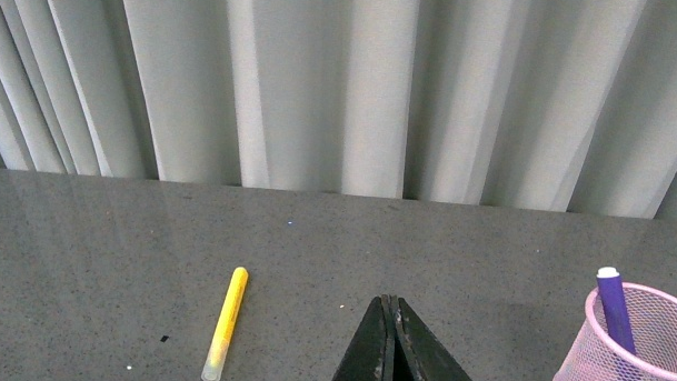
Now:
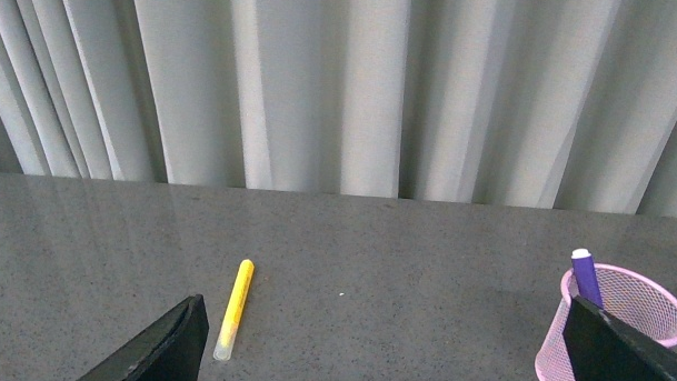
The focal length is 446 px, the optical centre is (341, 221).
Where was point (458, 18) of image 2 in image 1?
[471, 7]
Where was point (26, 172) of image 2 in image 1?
[9, 167]
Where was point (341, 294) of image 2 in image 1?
[342, 307]
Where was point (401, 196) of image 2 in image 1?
[406, 196]
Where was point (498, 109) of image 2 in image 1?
[511, 106]
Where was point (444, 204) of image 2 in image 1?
[451, 206]
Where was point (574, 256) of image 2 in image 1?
[599, 274]
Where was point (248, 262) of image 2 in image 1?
[242, 270]
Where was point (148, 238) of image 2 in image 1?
[136, 241]
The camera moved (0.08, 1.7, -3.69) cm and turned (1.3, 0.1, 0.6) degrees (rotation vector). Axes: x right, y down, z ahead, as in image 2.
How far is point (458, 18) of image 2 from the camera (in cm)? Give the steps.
Same point in image 1: (471, 7)
Lens distortion: small
Corrected for the turn = (471, 7) rotated by (-1.3, -0.1, -0.6) degrees = (467, 18)
Shift in x = 467 - 458 = 9 px, too small to triangulate
Depth ≈ 53.9 cm
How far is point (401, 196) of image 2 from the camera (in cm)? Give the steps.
Same point in image 1: (406, 196)
Lens distortion: small
Corrected for the turn = (406, 196) rotated by (-1.3, -0.1, -0.6) degrees = (405, 205)
Shift in y = 205 - 196 = 9 px, too small to triangulate
Depth ≈ 71.3 cm
